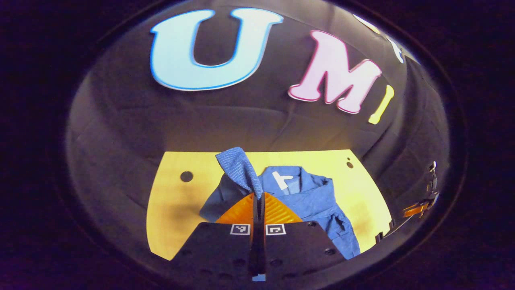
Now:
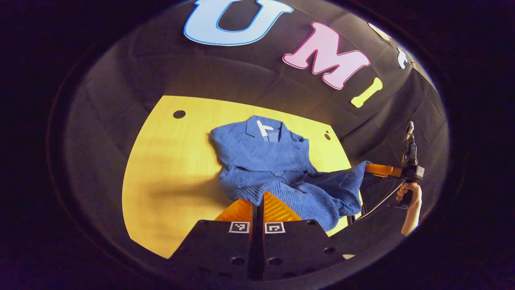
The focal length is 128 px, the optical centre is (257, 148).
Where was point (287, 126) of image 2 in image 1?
[307, 169]
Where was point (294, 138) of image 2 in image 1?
[317, 182]
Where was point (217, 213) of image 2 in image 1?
hidden
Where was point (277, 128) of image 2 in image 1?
[296, 175]
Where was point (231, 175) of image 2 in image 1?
hidden
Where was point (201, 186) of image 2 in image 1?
hidden
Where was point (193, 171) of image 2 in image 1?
hidden
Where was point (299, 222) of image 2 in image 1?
on the gripper
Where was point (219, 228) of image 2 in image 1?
on the gripper
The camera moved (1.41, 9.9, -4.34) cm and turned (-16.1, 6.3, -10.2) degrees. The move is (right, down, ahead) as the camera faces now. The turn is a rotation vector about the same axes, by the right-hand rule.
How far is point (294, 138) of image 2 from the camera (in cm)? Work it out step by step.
Match in image 1: (317, 182)
Lens distortion: too large to triangulate
Estimated depth ≈ 58.4 cm
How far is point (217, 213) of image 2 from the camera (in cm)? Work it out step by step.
Match in image 1: hidden, so can't triangulate
Estimated depth ≈ 32.5 cm
